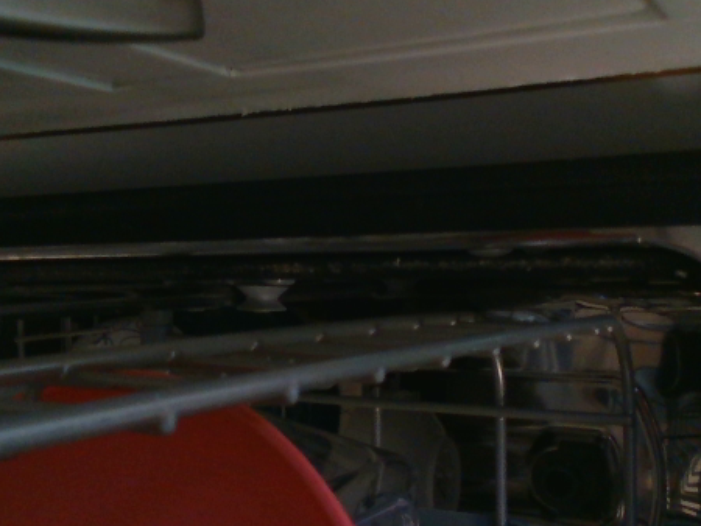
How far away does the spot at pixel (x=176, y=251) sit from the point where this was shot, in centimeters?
I'd estimate 42.7 cm.
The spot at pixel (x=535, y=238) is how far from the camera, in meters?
Approximately 0.345 m.
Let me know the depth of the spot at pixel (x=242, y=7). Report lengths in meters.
0.223 m, roughly.
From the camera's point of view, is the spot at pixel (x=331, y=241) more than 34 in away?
no
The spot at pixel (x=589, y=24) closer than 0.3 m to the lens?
yes
